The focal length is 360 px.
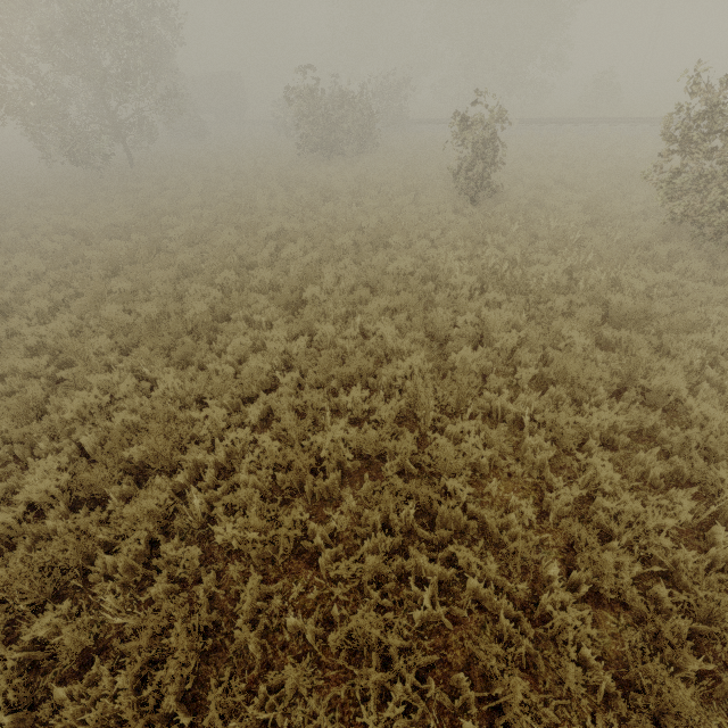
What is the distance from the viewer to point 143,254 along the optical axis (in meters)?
11.5

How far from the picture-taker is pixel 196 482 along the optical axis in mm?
5309

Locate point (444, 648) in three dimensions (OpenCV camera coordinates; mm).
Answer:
(788, 2799, 3576)

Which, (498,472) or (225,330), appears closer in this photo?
(498,472)

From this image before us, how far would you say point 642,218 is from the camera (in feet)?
38.1

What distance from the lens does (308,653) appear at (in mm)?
3322

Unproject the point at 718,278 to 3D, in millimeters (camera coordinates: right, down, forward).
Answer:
(7917, -1919, 8133)

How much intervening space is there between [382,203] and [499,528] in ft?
42.1

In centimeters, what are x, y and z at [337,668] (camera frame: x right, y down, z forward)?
(-26, 295, 353)

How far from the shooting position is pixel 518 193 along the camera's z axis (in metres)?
14.1

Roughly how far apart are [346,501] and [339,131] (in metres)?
23.6

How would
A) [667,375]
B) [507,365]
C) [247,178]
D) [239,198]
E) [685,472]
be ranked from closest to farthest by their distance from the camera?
[685,472]
[667,375]
[507,365]
[239,198]
[247,178]

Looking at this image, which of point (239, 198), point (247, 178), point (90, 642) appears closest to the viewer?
point (90, 642)

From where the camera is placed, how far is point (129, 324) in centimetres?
872

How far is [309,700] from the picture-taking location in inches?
124

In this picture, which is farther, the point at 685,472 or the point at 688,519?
the point at 685,472

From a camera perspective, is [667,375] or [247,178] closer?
[667,375]

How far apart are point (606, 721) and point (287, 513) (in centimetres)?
369

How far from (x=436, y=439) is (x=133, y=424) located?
4998mm

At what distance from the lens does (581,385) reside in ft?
18.1

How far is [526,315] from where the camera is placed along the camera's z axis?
793 centimetres
